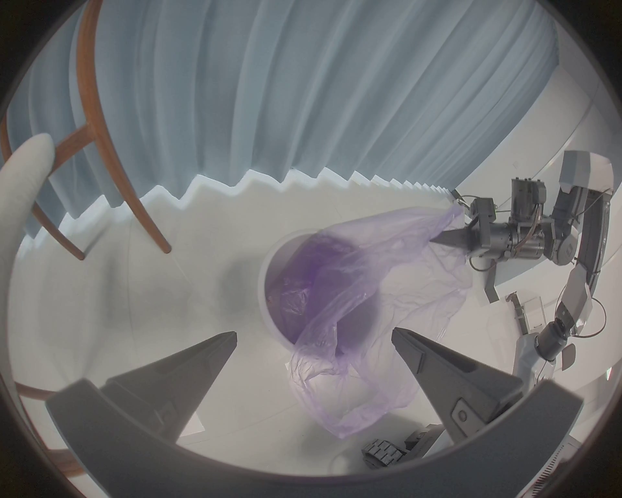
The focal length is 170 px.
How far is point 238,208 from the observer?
0.569 metres

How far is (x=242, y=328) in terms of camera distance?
39.4 centimetres

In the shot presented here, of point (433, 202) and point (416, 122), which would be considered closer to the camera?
point (416, 122)

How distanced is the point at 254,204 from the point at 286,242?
1.284 feet

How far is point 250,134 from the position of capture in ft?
1.616

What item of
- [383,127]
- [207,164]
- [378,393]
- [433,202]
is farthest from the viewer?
[433,202]

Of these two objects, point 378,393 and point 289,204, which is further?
point 289,204

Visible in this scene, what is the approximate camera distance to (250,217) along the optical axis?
569 millimetres

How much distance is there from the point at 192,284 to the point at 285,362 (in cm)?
32.5

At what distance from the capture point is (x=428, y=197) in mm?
1324

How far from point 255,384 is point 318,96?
0.902 meters

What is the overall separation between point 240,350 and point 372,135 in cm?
92.3

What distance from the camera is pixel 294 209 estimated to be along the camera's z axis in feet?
2.165

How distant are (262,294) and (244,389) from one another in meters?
0.307

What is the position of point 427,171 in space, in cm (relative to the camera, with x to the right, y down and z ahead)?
(96.2, -64.6, 113.6)

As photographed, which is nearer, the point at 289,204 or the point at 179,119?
the point at 179,119

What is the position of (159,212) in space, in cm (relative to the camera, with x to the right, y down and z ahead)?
(-51.6, -12.8, 44.4)

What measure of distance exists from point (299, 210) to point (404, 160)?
811 millimetres

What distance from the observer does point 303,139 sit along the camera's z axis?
0.615 metres

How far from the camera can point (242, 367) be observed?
13.60 inches

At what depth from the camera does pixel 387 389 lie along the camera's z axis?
16.55 inches

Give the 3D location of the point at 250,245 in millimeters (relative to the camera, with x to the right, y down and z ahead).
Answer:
(-193, -14, 518)

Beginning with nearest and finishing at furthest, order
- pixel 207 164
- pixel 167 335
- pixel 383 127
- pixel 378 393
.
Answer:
pixel 167 335 < pixel 378 393 < pixel 207 164 < pixel 383 127
